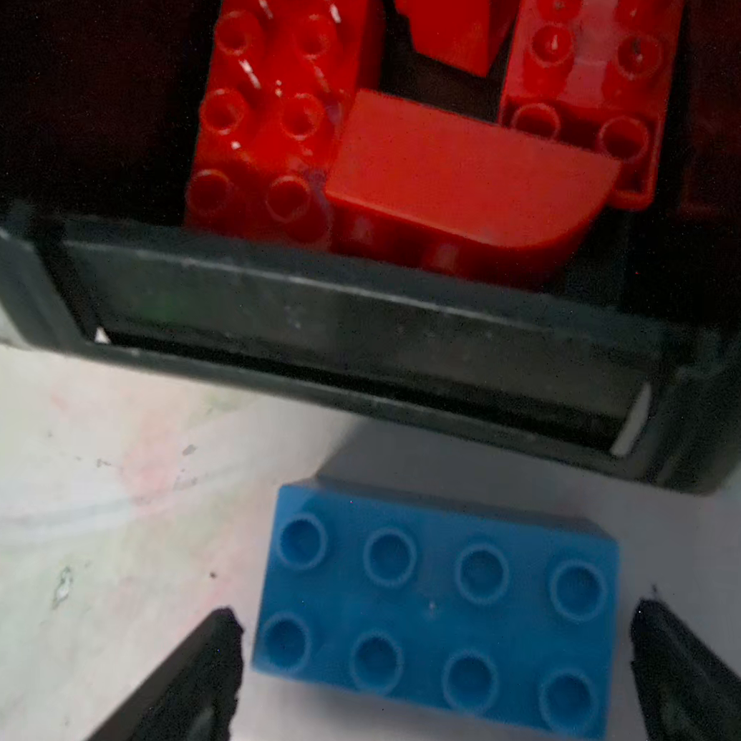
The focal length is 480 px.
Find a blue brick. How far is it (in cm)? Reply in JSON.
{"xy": [491, 640], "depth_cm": 8.6}
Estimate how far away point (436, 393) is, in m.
0.081
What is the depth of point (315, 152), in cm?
9.6
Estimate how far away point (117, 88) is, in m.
0.084
